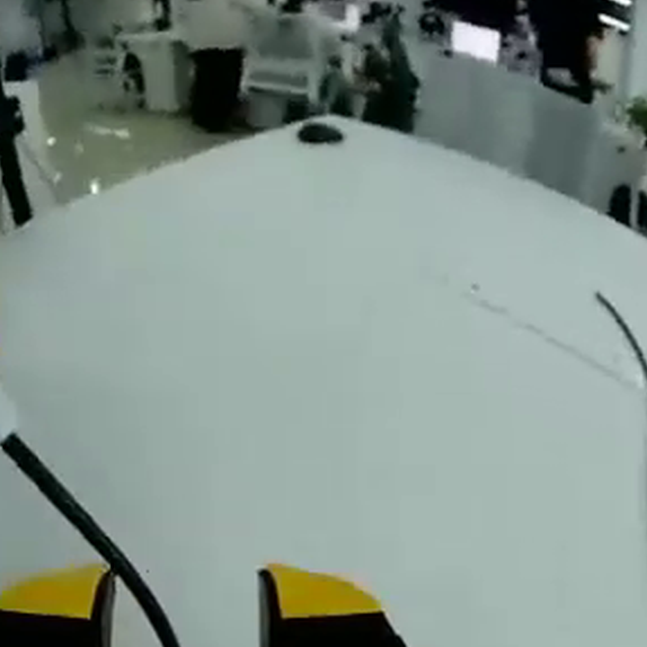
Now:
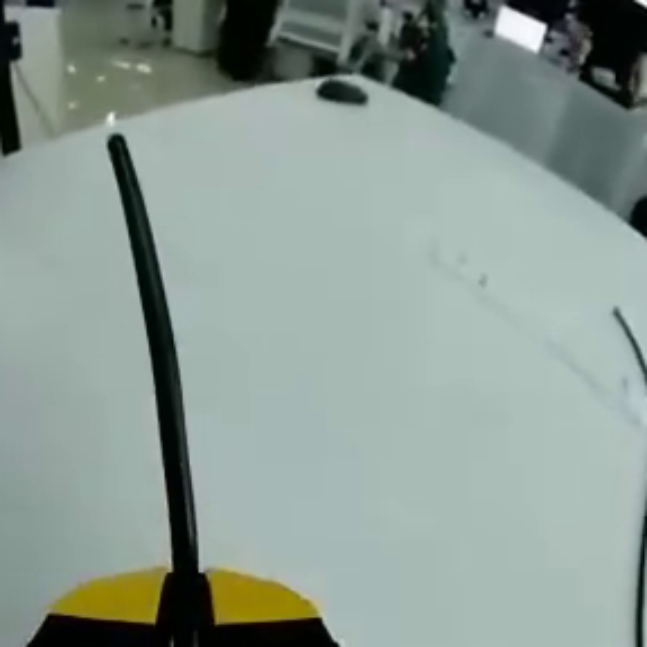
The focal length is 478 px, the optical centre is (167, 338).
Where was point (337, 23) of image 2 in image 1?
[302, 65]
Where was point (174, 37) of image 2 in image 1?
[147, 99]
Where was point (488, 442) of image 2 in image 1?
[498, 417]
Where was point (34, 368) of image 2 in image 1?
[90, 405]
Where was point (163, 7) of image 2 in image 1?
[133, 71]
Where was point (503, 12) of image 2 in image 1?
[457, 27]
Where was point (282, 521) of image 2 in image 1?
[333, 504]
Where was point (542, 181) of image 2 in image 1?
[514, 186]
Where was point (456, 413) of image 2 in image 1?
[466, 397]
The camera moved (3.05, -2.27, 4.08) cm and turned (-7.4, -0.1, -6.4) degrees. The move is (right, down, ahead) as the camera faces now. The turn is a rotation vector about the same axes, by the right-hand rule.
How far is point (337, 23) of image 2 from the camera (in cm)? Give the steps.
Same point in image 1: (302, 65)
Lens distortion: too large to triangulate
Estimated depth ~ 221.4 cm
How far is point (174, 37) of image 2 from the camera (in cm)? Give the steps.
Same point in image 1: (147, 99)
Lens distortion: too large to triangulate
Estimated depth ~ 363.6 cm
